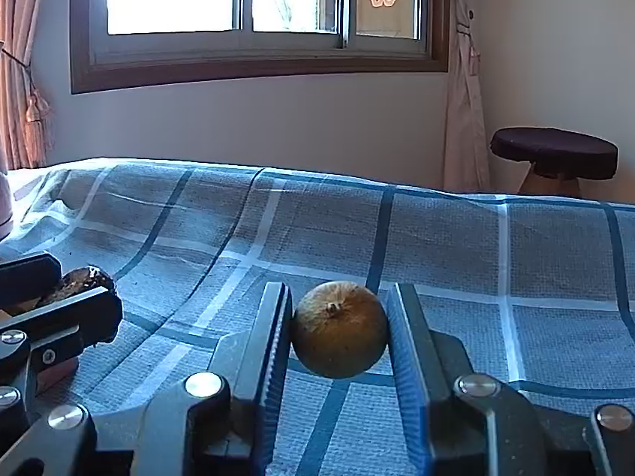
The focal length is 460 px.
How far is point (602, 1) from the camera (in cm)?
197.1
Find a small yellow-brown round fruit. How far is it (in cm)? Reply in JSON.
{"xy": [339, 322], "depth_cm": 10.9}
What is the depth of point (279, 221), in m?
0.414
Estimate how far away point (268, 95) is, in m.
1.585
